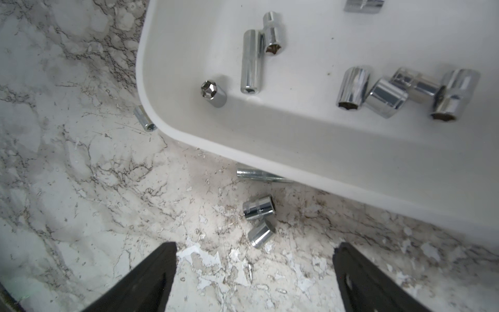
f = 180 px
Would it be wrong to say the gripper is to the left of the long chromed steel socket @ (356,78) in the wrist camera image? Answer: no
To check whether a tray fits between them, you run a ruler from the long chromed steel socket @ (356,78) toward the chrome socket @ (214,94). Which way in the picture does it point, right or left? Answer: left
